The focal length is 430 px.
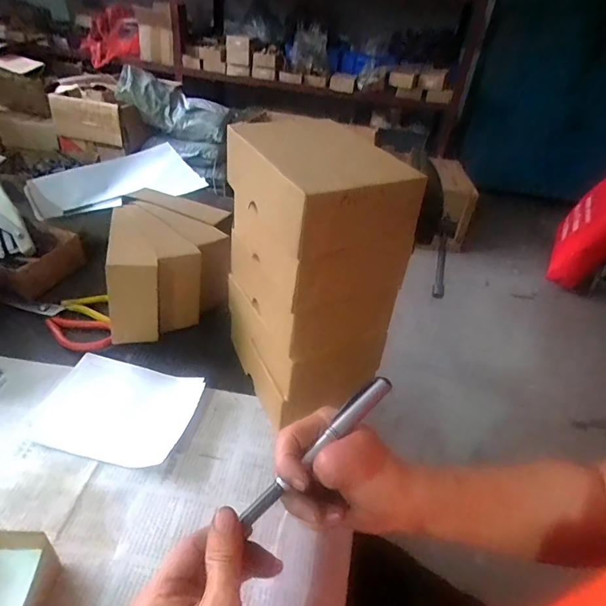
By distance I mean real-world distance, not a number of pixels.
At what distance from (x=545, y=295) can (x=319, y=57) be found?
62.15 inches

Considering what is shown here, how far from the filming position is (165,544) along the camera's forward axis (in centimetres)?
37.9

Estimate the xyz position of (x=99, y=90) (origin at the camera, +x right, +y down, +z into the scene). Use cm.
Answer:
(-88.6, -92.6, 187.9)

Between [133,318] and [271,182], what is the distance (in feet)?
0.889

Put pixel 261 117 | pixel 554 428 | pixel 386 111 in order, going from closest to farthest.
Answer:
pixel 554 428, pixel 261 117, pixel 386 111

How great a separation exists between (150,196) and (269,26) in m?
1.915

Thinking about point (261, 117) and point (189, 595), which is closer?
point (189, 595)

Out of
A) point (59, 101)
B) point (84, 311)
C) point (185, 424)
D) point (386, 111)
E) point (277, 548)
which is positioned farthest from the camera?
point (386, 111)

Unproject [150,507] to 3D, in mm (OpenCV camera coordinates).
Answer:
(-141, 190, 401)

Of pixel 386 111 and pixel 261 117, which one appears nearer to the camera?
pixel 261 117

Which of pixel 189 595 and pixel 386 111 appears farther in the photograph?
pixel 386 111

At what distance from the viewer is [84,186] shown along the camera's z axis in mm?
773

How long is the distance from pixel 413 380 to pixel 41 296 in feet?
3.584

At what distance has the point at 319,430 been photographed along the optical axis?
304mm

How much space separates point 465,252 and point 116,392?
7.503ft

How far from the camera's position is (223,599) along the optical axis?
244 mm

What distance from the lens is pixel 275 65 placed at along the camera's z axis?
2.023 metres

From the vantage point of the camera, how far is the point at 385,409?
1301mm

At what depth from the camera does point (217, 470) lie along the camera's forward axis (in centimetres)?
43.5

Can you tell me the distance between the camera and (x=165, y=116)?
199.3 cm

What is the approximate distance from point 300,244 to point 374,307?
137mm

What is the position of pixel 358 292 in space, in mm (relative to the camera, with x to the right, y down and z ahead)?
(53, -10, 409)

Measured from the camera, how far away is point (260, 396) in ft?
1.645
